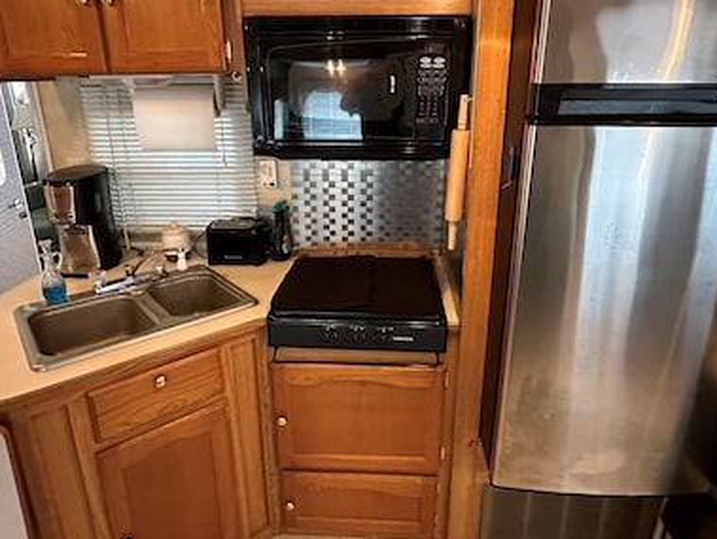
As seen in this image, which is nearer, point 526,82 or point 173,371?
point 526,82

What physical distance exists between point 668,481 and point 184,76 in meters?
2.08

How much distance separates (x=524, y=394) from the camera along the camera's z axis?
133cm

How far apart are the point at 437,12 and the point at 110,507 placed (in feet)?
5.67

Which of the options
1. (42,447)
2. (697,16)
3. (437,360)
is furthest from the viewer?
(437,360)

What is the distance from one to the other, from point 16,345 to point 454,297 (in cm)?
135

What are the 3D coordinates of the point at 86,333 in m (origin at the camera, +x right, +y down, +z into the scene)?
(-0.94, 0.21, 1.67)

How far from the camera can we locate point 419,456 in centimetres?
169

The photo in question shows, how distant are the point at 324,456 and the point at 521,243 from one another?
1045 mm

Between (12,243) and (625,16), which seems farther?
(12,243)

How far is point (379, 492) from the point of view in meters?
1.77

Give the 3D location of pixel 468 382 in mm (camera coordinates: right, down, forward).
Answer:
(359, 361, 1567)

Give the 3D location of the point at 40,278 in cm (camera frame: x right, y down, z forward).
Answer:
(-118, 2, 177)

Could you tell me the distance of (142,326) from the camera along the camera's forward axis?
1.68 metres

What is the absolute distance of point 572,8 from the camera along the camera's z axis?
1.00 metres

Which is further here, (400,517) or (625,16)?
(400,517)

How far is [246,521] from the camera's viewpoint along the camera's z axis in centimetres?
177

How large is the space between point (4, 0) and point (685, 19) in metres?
1.94

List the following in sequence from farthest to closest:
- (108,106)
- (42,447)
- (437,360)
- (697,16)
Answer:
(108,106) → (437,360) → (42,447) → (697,16)

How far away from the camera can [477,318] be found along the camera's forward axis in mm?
1486

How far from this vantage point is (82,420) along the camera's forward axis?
4.23ft

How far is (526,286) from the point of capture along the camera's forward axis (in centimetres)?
122

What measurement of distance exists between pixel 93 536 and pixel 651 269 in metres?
1.67
